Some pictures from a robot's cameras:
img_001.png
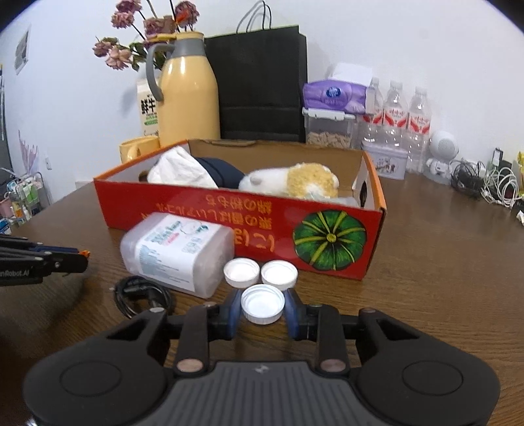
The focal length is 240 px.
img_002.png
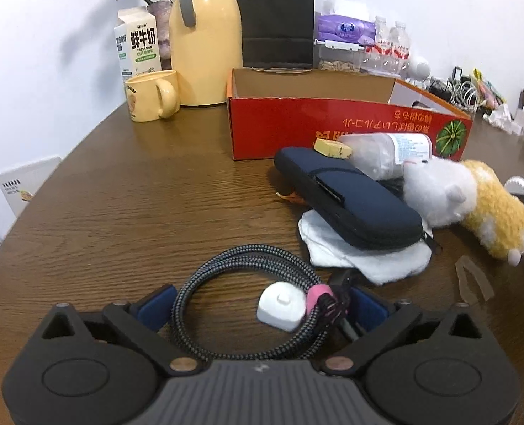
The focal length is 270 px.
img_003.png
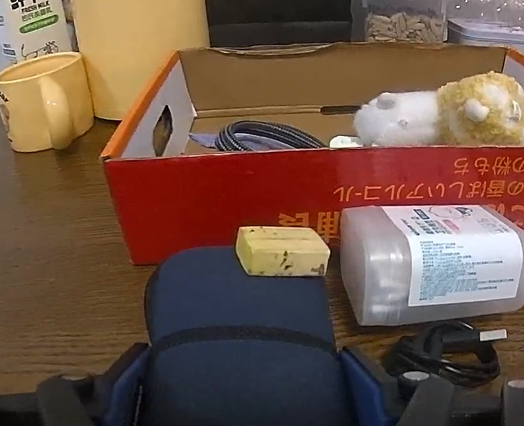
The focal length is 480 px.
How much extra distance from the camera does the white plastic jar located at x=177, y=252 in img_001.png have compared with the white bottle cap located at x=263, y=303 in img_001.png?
3.1 centimetres
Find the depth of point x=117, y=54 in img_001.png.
39.8 centimetres
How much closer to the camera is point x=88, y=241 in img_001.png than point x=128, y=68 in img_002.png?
19.3 centimetres
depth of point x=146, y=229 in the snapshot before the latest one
20.4 centimetres
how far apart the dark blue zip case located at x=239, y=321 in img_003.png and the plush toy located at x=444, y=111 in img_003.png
24.7 centimetres
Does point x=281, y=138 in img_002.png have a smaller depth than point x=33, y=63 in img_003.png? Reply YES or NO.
YES
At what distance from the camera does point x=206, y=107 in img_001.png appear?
44.5 centimetres
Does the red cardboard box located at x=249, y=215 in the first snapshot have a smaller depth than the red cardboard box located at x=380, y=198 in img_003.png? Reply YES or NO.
YES
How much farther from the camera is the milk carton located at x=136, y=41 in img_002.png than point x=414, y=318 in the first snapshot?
25.5 centimetres
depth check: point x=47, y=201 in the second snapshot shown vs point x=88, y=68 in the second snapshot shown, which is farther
point x=88, y=68 in the second snapshot shown
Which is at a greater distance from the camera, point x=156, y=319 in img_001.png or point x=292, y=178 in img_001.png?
point x=292, y=178 in img_001.png
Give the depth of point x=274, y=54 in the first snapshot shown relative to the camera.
42.9 centimetres
